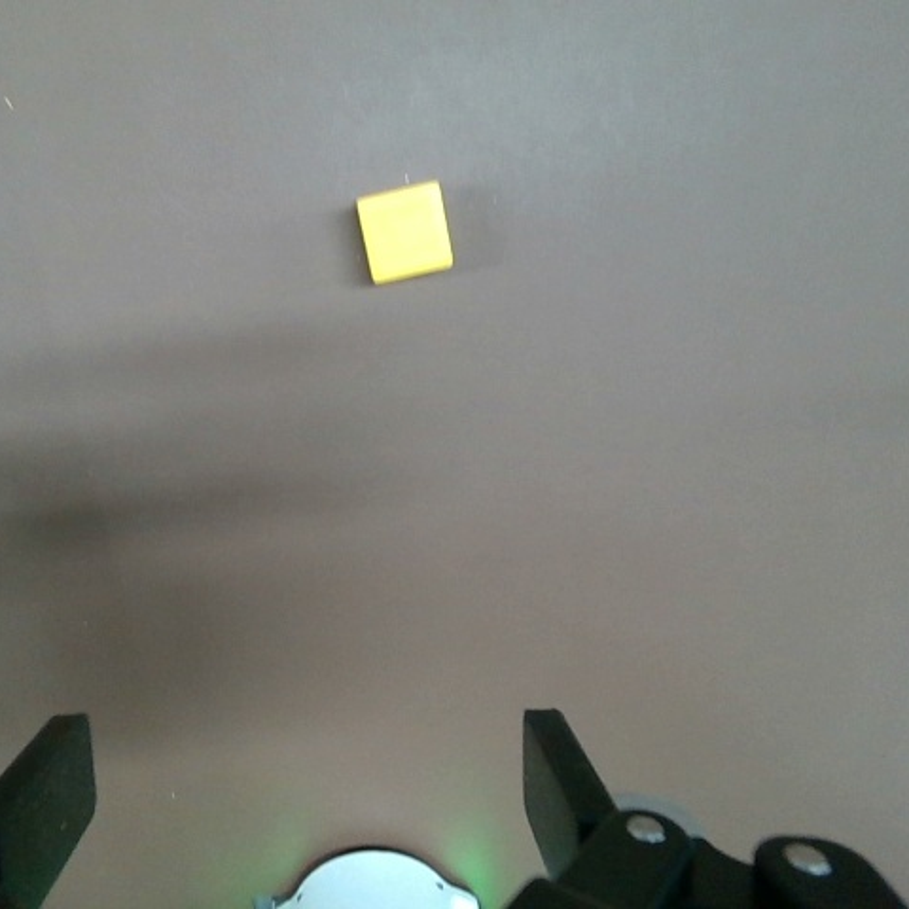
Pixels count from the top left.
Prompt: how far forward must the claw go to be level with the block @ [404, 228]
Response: 11.9 in

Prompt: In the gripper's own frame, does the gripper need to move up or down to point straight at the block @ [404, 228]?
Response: up

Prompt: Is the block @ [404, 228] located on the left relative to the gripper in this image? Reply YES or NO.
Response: NO

